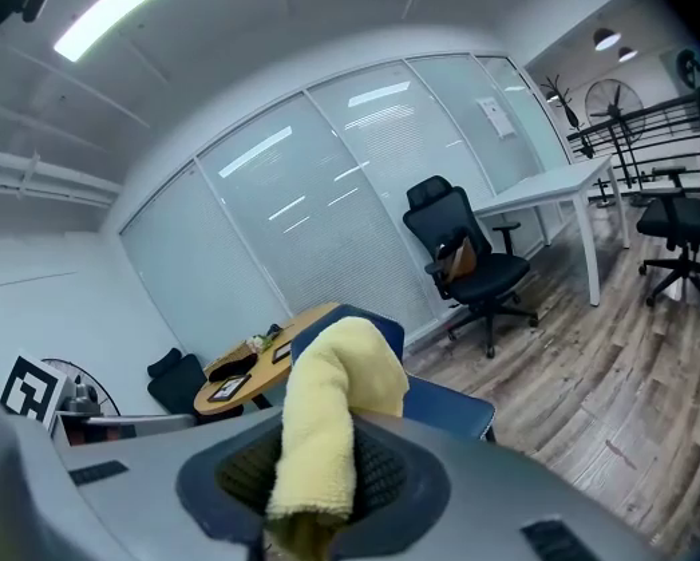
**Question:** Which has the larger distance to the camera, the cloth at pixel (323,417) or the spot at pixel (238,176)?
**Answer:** The spot at pixel (238,176) is deeper.

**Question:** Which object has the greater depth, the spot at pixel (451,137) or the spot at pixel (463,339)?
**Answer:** My answer is the spot at pixel (451,137).

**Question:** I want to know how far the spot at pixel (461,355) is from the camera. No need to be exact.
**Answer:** Looks like 1.3 m.

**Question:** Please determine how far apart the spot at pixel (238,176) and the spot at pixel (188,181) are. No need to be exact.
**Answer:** I get 0.5 m.

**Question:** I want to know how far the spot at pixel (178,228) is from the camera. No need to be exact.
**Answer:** It's roughly 1.3 m from the lens.

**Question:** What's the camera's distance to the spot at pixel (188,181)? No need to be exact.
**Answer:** Estimated at 1.3 m.

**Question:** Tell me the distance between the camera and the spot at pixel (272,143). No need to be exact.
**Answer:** Roughly 1.4 m.

